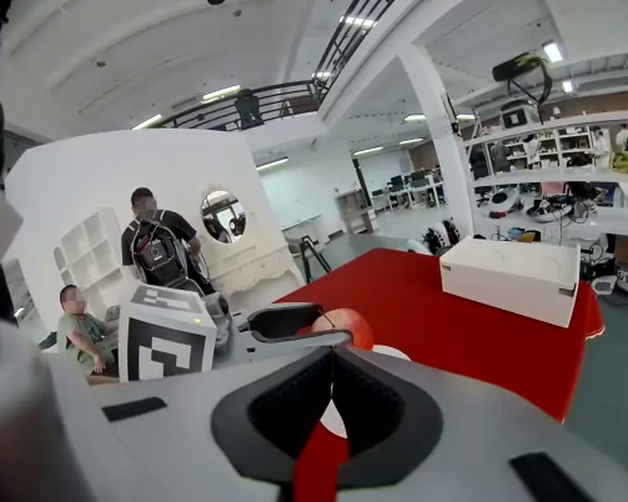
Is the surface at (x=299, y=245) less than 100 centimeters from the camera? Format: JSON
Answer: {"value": false}
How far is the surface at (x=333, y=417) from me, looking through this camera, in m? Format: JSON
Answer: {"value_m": 0.200}
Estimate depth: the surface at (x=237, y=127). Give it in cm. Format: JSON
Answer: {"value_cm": 348.4}
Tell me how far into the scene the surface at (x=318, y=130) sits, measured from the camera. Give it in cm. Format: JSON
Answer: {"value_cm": 350.6}
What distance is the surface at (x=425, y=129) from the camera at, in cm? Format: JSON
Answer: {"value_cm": 501.5}
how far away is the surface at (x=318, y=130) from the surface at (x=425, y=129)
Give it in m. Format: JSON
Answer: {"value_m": 4.140}
